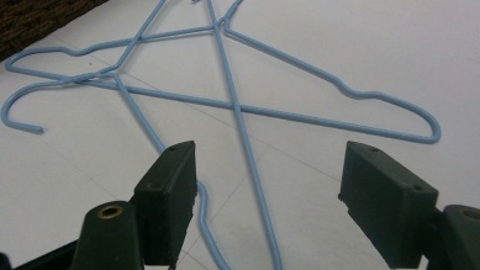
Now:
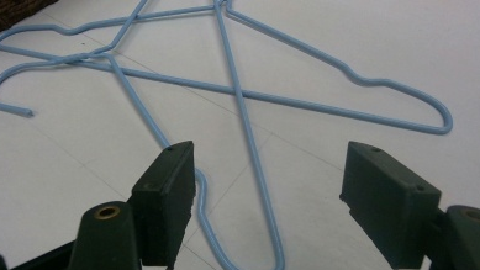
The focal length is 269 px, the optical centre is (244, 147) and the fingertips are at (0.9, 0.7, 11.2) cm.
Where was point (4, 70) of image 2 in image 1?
[16, 90]
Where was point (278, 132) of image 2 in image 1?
[275, 144]
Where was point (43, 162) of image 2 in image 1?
[53, 176]
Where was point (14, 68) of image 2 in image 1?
[26, 88]
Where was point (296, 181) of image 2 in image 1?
[293, 191]
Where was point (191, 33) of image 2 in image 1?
[192, 52]
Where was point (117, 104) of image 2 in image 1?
[122, 120]
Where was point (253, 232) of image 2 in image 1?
[252, 240]
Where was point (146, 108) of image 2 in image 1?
[149, 123]
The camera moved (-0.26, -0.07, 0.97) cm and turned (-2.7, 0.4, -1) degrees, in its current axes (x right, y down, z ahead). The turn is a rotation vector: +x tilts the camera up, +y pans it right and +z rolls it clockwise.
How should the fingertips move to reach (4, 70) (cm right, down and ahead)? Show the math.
Match in image 1: (16, 90)
Lens distortion: small
Corrected for the turn = (16, 90) rotated by (2.7, -0.4, 1) degrees = (11, 72)
Shift in x = 11 − 4 = 7 px, too small to triangulate
Depth by eye ≈ 23.4 cm
Right of the camera ≈ -21.1 cm
Down from the camera ≈ -6.7 cm
Offset = (right, down, depth) − fingertips = (-21.1, -6.7, 23.4) − (0.9, 0.7, 11.2) = (-22.0, -7.4, 12.2) cm
Would closing now pinch that exact spot? no
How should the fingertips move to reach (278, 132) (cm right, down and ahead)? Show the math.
Match in image 1: (275, 144)
Lens distortion: small
Corrected for the turn = (275, 144) rotated by (2.7, -0.4, 1) degrees = (273, 132)
Shift in x = 273 − 278 = -5 px, too small to triangulate
Depth by eye ≈ 18.9 cm
Right of the camera = (x − centre x) × depth / focal length = (278 − 244) × 18.9 / 269 = 2.4 cm
Down from the camera = (y − centre y) × depth / focal length = (132 − 147) × 18.9 / 269 = -1.1 cm
Offset = (right, down, depth) − fingertips = (2.4, -1.1, 18.9) − (0.9, 0.7, 11.2) = (1.5, -1.8, 7.7) cm
Would closing now pinch that exact spot? no
